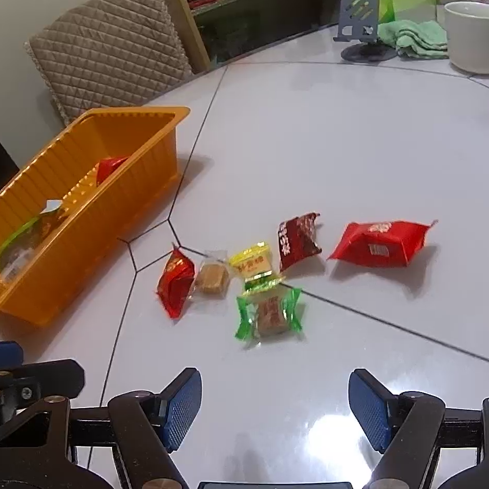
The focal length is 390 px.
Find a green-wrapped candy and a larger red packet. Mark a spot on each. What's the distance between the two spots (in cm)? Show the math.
Green-wrapped candy: pixel (271, 314), depth ≈ 25.1 cm
Larger red packet: pixel (382, 244), depth ≈ 24.0 cm
Difference across the image ≈ 8.4 cm
Depth difference = 25.1 − 24.0 = 1.1 cm
Total distance = √(difference across the image² + depth difference²) = √(8.4² + 1.1²) = 8.5 cm
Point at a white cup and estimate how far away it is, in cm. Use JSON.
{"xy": [476, 37], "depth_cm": 35.1}
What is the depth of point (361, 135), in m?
0.365
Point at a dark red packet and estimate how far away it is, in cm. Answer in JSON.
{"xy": [299, 239], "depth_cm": 27.8}
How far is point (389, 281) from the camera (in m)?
0.256
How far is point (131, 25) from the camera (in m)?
0.904
